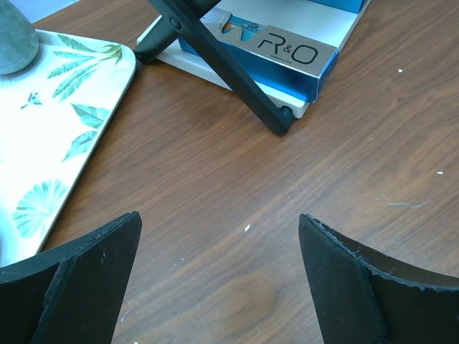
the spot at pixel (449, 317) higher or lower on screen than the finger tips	Lower.
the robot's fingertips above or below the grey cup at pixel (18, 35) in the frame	Below.
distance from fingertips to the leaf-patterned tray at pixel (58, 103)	13.5 inches.
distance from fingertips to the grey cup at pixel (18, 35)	16.1 inches.
